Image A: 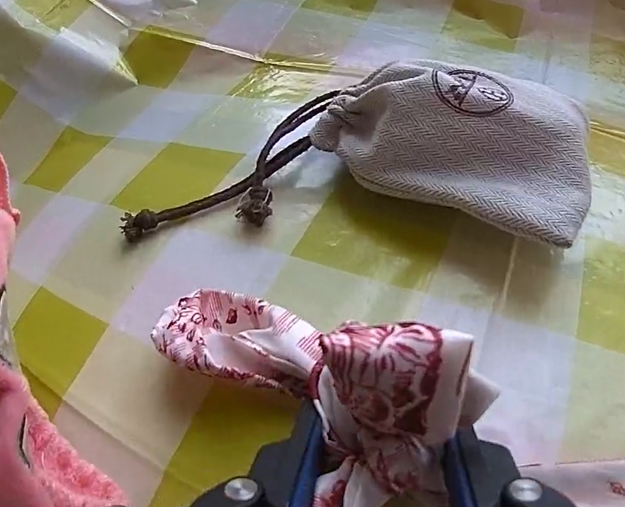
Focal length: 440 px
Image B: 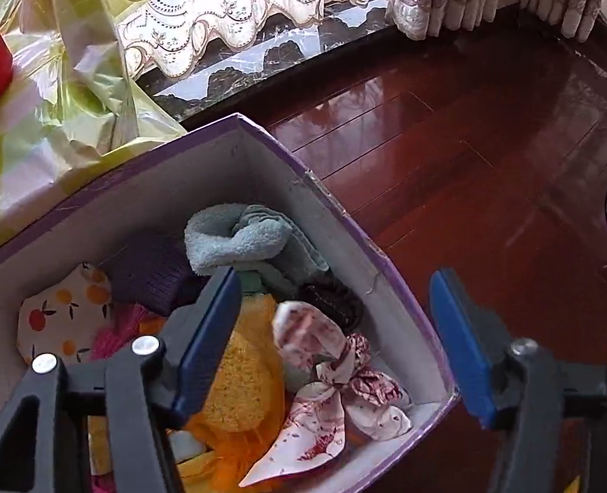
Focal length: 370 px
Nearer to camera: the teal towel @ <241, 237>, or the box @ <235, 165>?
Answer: the teal towel
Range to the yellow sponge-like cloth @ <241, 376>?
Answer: 0.227 m
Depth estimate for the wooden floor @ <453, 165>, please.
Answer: 0.906 m
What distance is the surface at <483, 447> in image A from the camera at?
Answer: 0.085 m
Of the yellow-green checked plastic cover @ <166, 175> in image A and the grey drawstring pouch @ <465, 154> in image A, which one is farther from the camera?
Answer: the yellow-green checked plastic cover
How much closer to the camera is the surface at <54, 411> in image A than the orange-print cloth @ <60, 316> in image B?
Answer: 0.123 m
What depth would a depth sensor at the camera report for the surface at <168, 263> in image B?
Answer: 0.288 m
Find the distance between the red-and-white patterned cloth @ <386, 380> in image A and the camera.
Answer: 0.084 m
